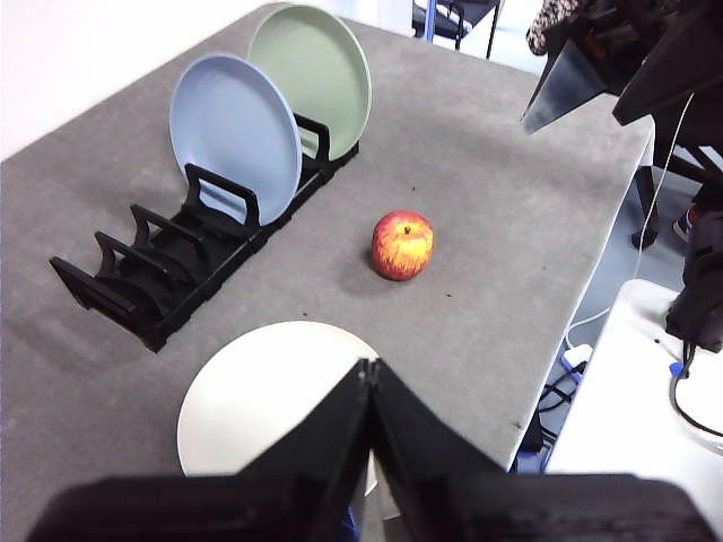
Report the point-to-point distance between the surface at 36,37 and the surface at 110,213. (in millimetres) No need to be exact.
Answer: about 281 mm
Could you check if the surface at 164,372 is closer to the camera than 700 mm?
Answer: yes
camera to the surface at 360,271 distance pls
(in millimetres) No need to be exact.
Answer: about 617 mm
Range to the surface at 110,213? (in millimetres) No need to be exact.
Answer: about 674 mm
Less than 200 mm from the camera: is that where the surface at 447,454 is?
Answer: yes
